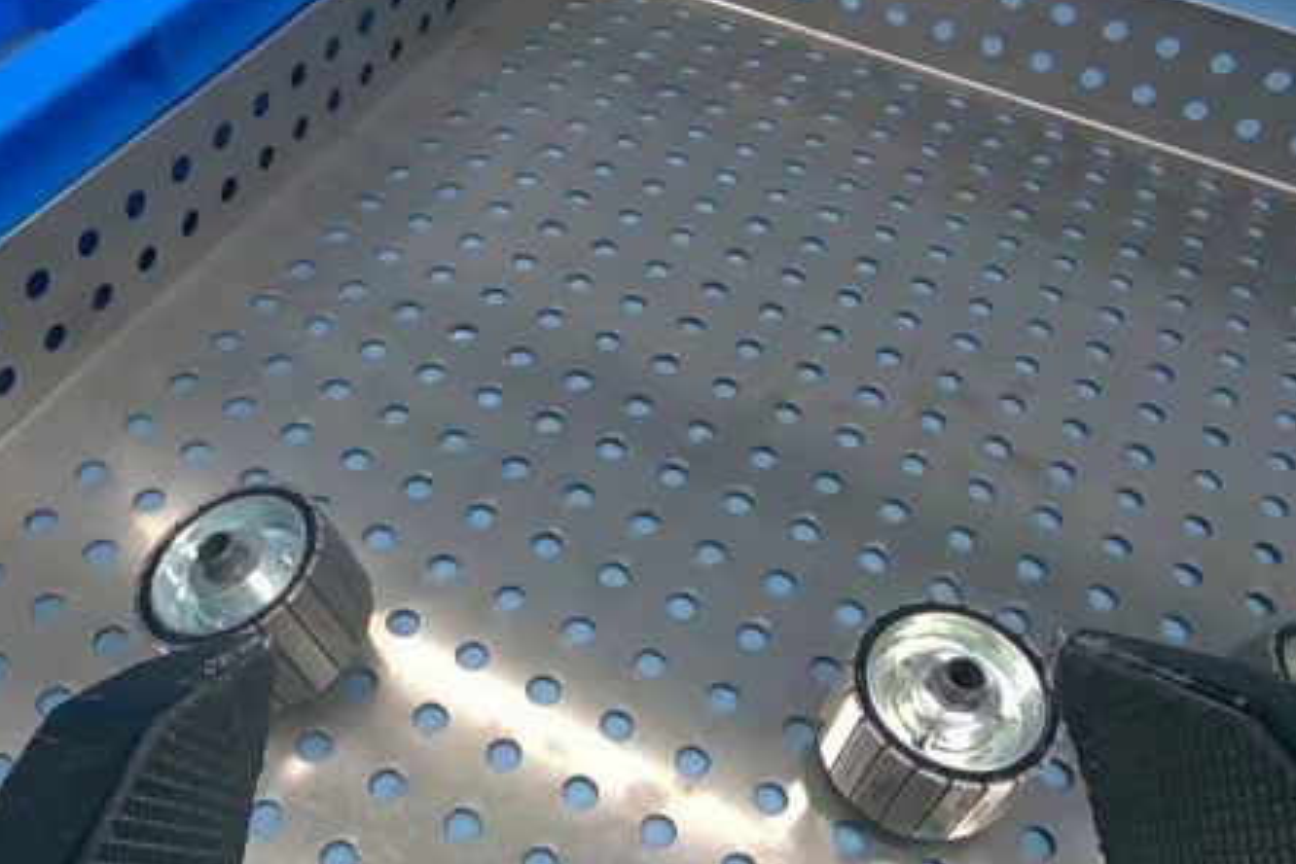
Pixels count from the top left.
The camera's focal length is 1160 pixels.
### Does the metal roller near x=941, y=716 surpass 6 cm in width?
Nope.

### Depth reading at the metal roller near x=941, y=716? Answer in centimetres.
Roughly 20.1 cm.

